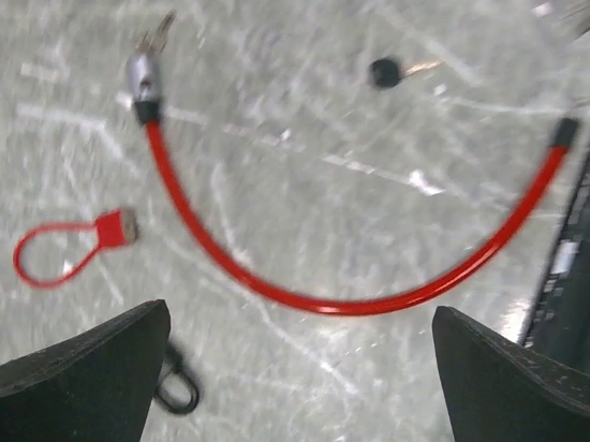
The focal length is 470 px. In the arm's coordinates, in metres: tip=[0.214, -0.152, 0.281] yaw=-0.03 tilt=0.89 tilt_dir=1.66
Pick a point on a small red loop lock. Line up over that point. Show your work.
Small red loop lock: at (113, 225)
Going straight down, the gripper lands at: (358, 278)
Gap right in the picture ≈ -0.230 m
Gap up in the picture ≈ 0.046 m
Picture right, in the arm's axes = (cos(yaw), sin(yaw)) = (cos(-0.03), sin(-0.03)) = (1.000, -0.030)
Picture up, in the arm's axes = (-sin(yaw), cos(yaw)) = (0.030, 1.000)
Move = gap right × picture right + gap up × picture up = -0.230 × (1.000, -0.030) + 0.046 × (0.030, 1.000) = (-0.229, 0.053) m
New position = tip + move = (0.214, -0.152) + (-0.229, 0.053) = (-0.015, -0.099) m
Length of the move = √((-0.229)² + 0.053²) = 0.235 m
Lined up to begin with (within 0.02 m)? 0.235 ≥ 0.02, so no
